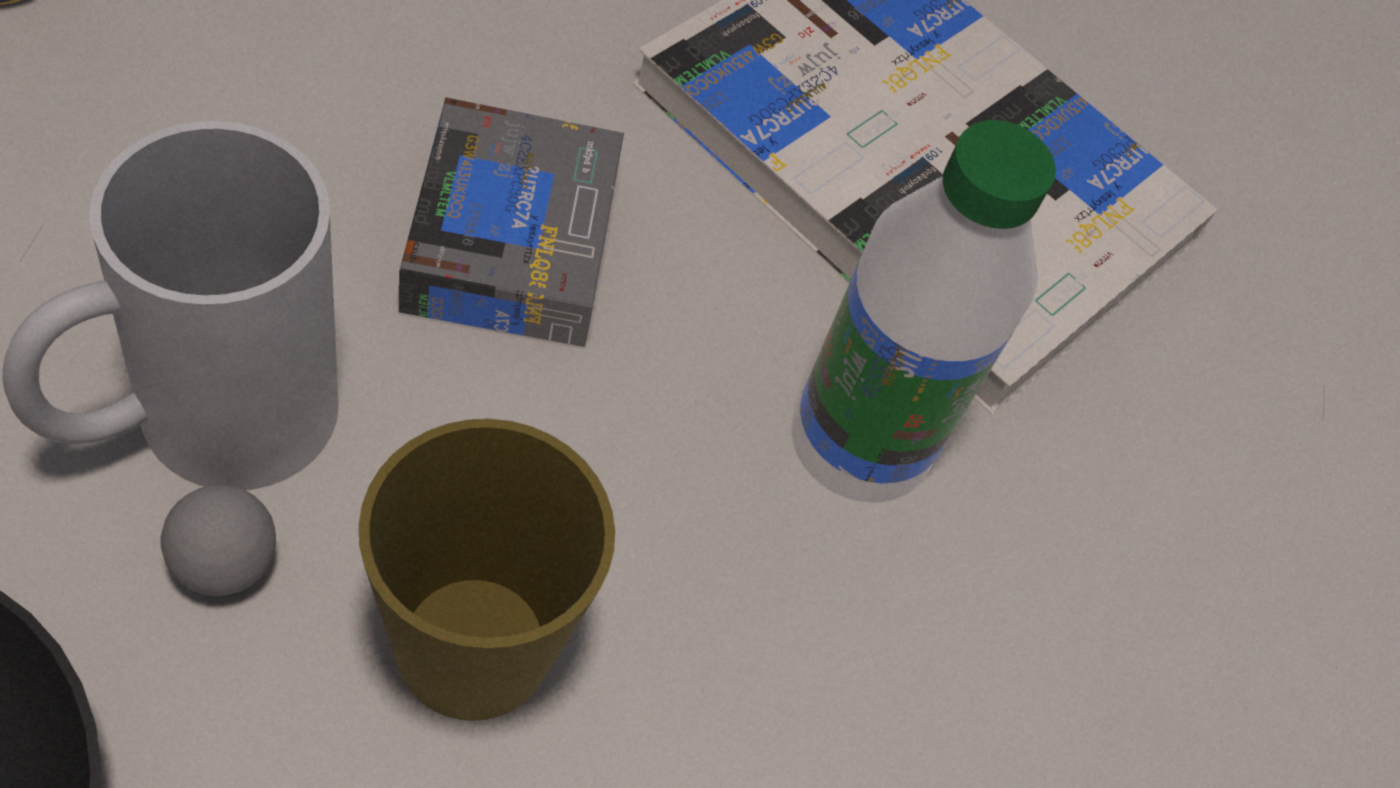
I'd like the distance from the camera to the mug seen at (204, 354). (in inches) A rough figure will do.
Around 18 inches.
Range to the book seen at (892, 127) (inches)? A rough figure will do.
Around 25 inches.
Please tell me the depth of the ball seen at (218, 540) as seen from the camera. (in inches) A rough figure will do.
Around 19 inches.
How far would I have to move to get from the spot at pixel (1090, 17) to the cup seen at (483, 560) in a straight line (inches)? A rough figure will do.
Around 16 inches.
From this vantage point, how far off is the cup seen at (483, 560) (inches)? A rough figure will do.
Around 20 inches.
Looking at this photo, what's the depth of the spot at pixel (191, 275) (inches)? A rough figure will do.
Around 21 inches.
